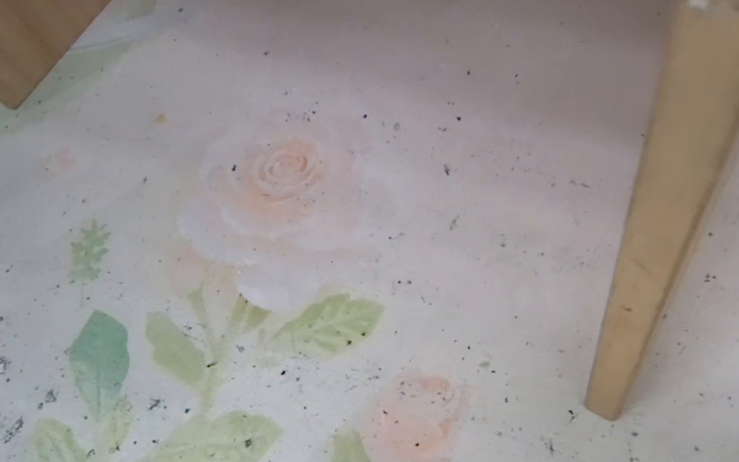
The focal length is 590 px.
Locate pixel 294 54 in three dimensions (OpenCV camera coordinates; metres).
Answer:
(-0.039, -0.089, 0.382)

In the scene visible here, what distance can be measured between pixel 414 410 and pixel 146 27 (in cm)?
29.4

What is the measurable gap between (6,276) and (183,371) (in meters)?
0.123

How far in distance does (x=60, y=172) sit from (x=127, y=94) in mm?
58

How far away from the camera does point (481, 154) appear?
0.313m

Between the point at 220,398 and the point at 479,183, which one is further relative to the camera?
the point at 479,183

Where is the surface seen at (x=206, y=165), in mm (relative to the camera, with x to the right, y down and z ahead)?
(-85, -28, 356)

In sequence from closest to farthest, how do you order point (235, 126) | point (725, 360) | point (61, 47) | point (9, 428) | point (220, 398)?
point (725, 360)
point (220, 398)
point (9, 428)
point (235, 126)
point (61, 47)

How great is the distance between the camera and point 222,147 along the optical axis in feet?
1.180

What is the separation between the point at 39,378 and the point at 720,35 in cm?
32.6

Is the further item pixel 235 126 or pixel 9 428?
pixel 235 126

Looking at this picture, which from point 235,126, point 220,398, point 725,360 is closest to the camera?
point 725,360

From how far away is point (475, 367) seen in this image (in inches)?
10.03

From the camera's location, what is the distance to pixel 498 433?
0.237m

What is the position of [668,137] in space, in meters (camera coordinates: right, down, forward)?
(0.052, -0.015, 0.100)

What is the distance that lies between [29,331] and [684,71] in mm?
332

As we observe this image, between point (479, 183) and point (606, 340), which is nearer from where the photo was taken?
point (606, 340)

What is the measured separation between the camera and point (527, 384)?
24.4 centimetres

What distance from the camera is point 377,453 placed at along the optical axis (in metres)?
0.247

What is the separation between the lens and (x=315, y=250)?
1.014 ft

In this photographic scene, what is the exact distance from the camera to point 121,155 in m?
0.376

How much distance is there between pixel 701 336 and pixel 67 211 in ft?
1.098

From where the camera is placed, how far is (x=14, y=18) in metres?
0.403
